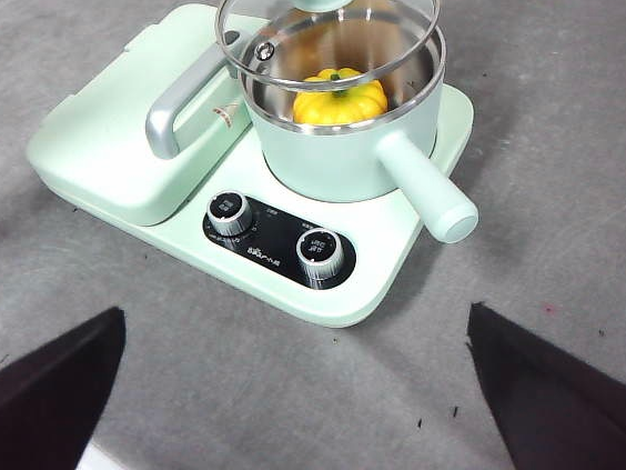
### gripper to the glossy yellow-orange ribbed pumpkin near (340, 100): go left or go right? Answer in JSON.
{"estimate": "right"}

